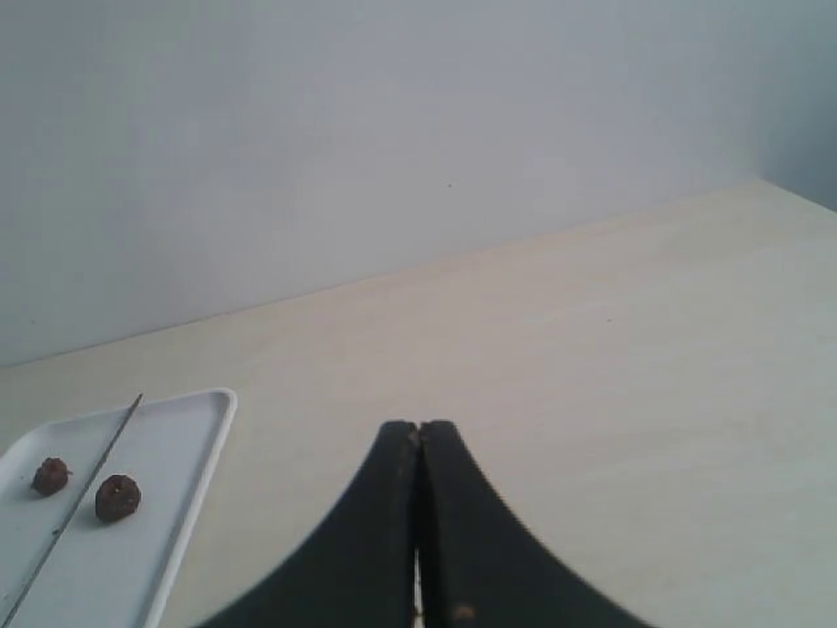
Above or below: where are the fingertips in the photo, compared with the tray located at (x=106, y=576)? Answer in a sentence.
In the photo, the fingertips are above the tray located at (x=106, y=576).
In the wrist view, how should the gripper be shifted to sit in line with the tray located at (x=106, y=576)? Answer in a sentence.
To point right at the tray, I need to shift 18.2 cm to the left and 22.6 cm down.
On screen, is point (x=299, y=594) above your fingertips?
No.
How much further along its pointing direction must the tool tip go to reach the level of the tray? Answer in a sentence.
The along-axis distance from the fingertips to the tray works out to 20.5 cm.
